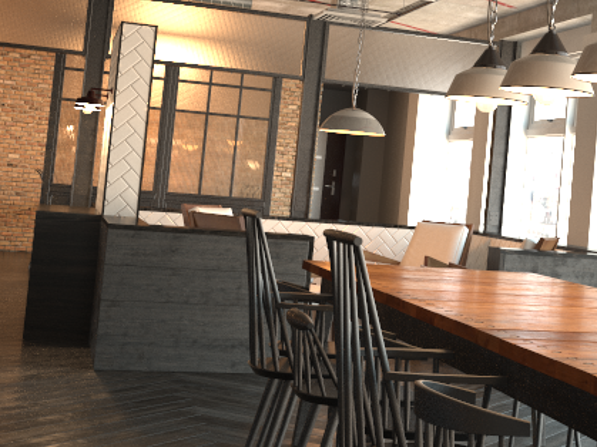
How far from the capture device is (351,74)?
1152 cm

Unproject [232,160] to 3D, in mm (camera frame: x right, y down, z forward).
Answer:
(-627, -658, 12405)

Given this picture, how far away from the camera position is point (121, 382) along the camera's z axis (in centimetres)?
670

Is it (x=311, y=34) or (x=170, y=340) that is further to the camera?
(x=311, y=34)

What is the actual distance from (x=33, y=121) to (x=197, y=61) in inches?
198

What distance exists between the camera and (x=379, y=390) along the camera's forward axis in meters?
4.09

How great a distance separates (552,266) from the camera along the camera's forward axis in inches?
297

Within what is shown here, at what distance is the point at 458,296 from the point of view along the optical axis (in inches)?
163

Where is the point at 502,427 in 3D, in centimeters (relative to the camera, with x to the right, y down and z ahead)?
(42, 41, 239)

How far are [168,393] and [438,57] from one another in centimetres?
616

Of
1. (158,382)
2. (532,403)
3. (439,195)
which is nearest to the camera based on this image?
(532,403)

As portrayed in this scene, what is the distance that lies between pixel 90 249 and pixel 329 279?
3509 mm

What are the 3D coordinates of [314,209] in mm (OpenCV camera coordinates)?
(299, -222, 18965)

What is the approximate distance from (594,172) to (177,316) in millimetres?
4346

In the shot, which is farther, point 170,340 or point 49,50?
point 49,50

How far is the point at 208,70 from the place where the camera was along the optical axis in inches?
485

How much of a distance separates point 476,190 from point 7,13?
16.7 ft

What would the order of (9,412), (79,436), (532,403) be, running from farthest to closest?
1. (9,412)
2. (79,436)
3. (532,403)

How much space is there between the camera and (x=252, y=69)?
11.4 meters

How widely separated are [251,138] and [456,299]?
8547 mm

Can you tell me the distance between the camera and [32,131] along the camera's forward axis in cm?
1568

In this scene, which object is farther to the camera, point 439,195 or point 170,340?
point 439,195

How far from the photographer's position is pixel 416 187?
15406 millimetres
